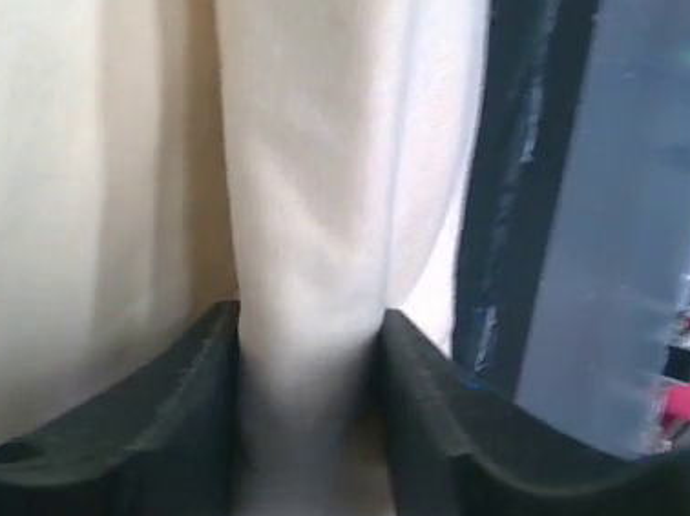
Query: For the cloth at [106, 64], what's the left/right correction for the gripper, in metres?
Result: From here, 0.037 m left.
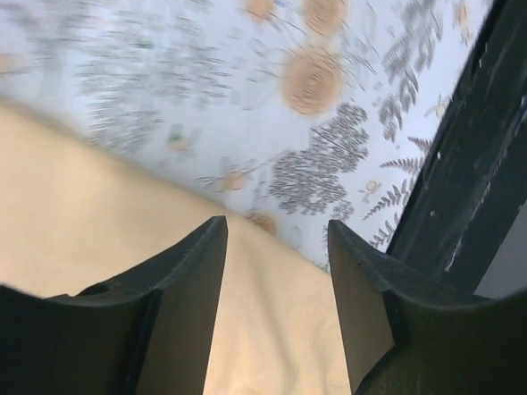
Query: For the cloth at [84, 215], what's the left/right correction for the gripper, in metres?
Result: From here, 0.112 m left.
